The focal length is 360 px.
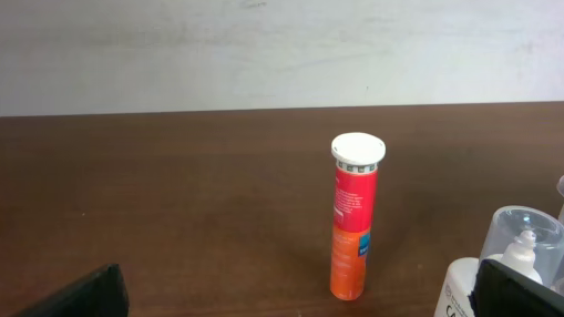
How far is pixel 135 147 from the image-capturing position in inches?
21.09

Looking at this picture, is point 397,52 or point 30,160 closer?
point 30,160

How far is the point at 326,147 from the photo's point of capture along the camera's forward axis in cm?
51.2

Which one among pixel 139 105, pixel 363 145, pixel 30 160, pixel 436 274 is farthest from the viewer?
pixel 139 105

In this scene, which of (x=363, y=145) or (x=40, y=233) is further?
(x=40, y=233)

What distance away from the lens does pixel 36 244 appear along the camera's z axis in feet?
1.217

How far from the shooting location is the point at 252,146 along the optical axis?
52.5 centimetres

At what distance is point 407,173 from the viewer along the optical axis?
44.6cm

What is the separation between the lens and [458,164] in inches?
18.06

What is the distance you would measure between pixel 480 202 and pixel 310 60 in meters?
0.345

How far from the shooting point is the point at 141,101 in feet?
2.088

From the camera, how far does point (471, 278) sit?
0.192 metres

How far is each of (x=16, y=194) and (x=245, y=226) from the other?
292 millimetres

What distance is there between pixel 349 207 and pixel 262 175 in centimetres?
22.9

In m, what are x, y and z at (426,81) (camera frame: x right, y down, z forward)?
(0.252, -0.135, 0.613)

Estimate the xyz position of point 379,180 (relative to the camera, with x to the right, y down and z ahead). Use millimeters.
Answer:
(120, 26, 437)

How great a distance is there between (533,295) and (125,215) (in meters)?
0.401

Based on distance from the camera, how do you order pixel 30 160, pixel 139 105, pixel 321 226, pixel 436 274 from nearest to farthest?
pixel 436 274 → pixel 321 226 → pixel 30 160 → pixel 139 105

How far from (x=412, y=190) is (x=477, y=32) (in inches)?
13.18

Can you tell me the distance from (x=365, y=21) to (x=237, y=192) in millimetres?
345

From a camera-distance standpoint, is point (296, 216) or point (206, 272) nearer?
point (206, 272)

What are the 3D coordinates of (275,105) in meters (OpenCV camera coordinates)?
(-0.011, -0.093, 0.639)

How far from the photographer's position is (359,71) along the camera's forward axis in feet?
1.988
